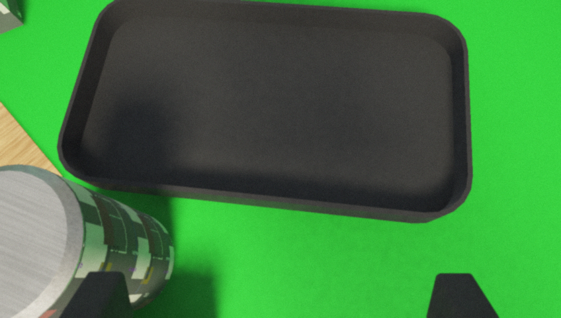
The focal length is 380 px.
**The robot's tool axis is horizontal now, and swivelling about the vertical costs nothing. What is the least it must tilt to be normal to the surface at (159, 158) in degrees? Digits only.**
90

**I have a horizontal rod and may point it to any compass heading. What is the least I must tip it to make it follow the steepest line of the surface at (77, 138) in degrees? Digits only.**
89

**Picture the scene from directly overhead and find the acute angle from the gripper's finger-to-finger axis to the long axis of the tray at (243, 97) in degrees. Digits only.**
7

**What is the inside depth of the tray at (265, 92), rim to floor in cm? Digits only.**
2.2

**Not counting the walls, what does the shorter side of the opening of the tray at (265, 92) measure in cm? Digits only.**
14.7

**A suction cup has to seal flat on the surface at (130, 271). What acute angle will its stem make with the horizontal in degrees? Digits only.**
0

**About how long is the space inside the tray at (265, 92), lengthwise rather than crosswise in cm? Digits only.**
27.4

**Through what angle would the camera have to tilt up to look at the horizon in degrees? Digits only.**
72

